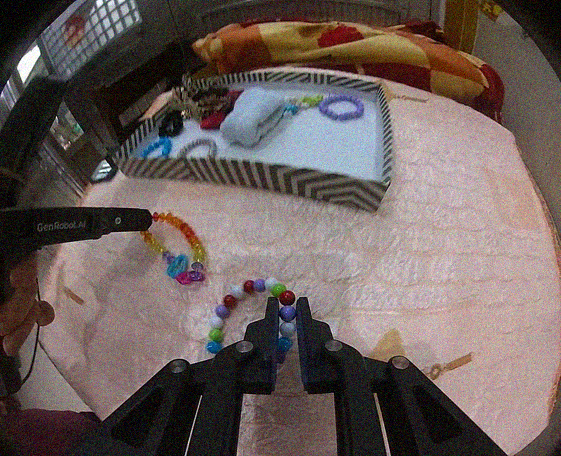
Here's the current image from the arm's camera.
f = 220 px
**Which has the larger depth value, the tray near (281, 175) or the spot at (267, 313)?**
The tray near (281, 175)

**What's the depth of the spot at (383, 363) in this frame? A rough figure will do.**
3 inches

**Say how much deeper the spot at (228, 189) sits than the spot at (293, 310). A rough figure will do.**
3 inches

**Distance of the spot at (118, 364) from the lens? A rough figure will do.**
5 inches

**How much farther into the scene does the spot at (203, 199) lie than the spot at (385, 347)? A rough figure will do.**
3 inches

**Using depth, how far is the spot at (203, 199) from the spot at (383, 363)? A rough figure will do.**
8 inches

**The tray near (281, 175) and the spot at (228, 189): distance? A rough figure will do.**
2 inches

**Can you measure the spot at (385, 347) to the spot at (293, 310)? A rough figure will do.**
3 inches

